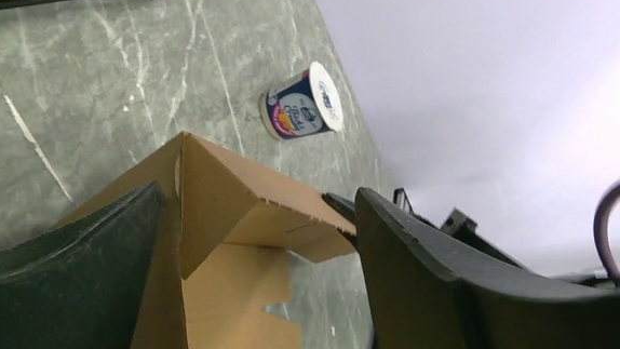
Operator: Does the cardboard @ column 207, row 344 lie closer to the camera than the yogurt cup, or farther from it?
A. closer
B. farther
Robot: A. closer
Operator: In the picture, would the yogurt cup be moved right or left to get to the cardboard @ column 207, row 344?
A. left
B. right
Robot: A. left
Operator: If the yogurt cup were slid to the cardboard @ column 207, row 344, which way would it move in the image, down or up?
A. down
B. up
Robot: A. down
